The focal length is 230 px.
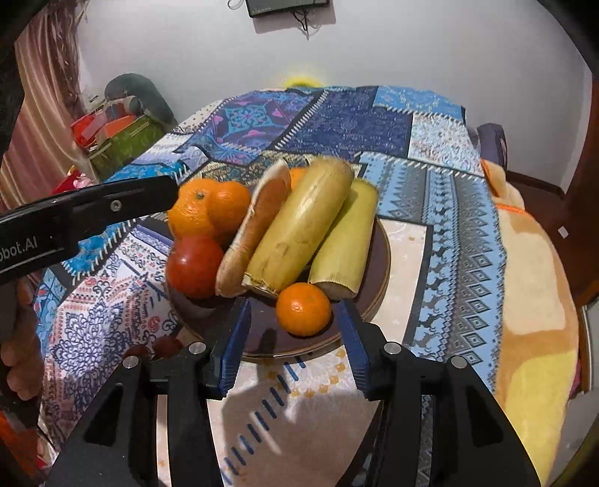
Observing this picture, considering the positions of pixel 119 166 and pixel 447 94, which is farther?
pixel 119 166

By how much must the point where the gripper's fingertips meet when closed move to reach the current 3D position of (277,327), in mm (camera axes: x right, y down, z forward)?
(-12, 19, 26)

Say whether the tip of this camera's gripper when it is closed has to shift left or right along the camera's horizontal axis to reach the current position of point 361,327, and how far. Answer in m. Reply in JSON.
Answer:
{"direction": "right", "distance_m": 0.028}

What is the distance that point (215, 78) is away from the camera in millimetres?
1037

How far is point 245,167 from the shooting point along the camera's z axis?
327 millimetres

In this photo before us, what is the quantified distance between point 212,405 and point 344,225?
15.9 cm

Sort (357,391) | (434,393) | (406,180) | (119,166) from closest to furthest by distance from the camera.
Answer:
(434,393) → (357,391) → (406,180) → (119,166)

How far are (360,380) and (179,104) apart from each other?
168.2 centimetres

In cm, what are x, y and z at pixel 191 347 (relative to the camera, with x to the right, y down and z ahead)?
(-3.9, 3.8, 7.7)

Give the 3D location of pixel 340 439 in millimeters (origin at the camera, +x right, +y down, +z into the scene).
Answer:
(30, 118, 105)

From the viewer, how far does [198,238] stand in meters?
0.16

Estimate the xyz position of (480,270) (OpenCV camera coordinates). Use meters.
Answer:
(0.164, 0.019, 0.152)

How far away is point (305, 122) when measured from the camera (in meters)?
0.39

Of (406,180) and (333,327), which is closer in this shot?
(333,327)

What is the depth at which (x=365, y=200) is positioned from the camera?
180 millimetres

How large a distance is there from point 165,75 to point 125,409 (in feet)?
5.57

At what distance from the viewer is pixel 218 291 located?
15.3cm

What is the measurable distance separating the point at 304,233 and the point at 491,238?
192 millimetres

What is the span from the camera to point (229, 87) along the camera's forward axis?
107.8cm

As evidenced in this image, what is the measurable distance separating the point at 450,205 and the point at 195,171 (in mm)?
357

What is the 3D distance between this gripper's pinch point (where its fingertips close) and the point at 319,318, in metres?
0.02

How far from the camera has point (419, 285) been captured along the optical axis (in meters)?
0.16

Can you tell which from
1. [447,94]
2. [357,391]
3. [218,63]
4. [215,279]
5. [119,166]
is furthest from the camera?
[119,166]

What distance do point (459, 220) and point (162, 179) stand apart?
0.26 metres

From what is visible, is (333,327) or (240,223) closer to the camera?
(333,327)

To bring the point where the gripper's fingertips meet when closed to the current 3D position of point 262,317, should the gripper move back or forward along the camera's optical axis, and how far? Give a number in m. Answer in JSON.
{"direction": "forward", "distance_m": 0.034}

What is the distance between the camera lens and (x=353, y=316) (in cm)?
9.9
